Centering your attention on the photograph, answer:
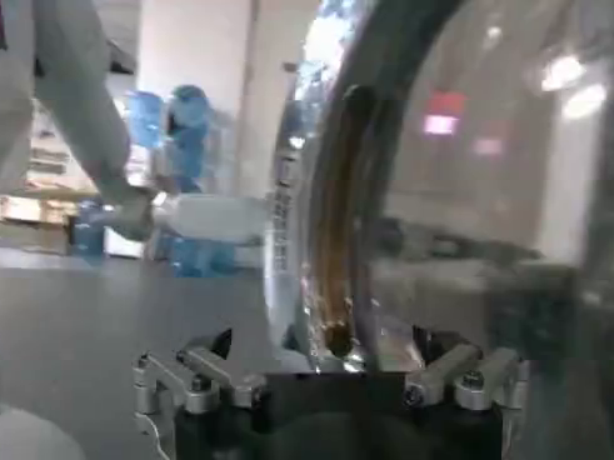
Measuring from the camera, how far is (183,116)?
3.416m

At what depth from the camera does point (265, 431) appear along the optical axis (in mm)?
132

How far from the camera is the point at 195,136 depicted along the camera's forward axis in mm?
3435

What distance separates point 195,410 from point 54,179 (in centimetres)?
382.9

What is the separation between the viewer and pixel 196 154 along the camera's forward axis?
11.265 feet

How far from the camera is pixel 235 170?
3.726m

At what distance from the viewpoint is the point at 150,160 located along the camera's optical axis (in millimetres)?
3410

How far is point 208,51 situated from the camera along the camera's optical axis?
12.223 ft

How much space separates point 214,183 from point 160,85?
1.007 metres

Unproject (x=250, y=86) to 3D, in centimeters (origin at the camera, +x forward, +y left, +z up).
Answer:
(371.6, 50.3, 127.5)

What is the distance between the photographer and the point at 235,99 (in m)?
3.717

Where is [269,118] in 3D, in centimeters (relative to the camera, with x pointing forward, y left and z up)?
(370.5, 33.4, 99.3)

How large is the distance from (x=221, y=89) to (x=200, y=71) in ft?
0.825

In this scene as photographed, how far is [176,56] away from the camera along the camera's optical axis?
3737 mm

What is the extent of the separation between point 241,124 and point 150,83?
918 millimetres

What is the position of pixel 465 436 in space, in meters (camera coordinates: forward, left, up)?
(0.131, -0.051, -0.067)

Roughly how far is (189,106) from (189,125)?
0.153 metres

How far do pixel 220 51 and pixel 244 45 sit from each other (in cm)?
22.1
